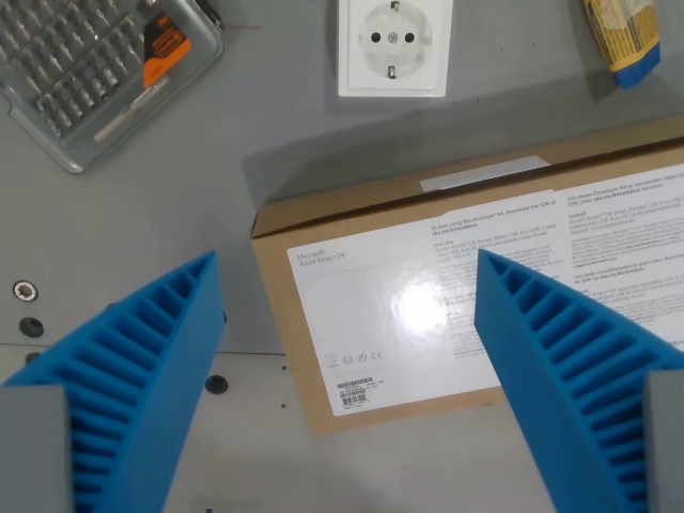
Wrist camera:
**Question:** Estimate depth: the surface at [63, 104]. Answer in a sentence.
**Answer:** That's 395 mm.

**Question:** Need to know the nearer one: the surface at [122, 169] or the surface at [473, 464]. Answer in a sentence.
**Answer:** That would be the surface at [122, 169].

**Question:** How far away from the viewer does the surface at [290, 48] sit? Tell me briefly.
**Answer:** About 401 mm from the camera.

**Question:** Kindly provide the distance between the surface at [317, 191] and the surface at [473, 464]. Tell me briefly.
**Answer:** Looks like 273 mm.

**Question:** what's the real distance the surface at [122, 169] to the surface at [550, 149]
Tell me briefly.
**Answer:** Somewhere around 279 mm.

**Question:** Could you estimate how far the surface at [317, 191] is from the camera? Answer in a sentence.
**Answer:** The surface at [317, 191] sits about 441 mm away.

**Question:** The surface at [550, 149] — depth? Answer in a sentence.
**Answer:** It's 407 mm away.

